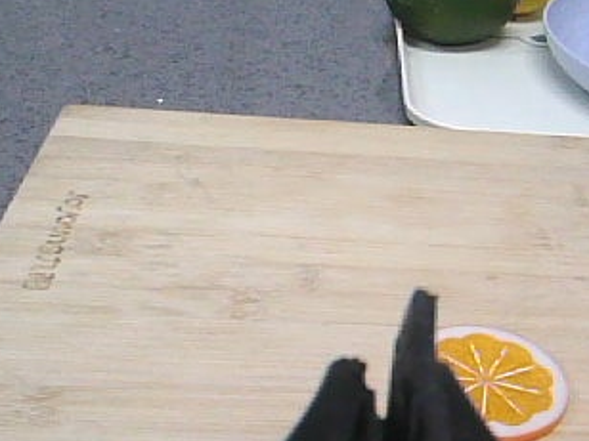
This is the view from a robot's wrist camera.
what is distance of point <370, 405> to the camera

around 11.1 cm

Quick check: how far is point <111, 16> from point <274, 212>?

around 28.7 cm

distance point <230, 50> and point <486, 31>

around 16.9 cm

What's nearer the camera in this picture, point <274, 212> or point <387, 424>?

point <387, 424>

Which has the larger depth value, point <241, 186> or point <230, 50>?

point <230, 50>

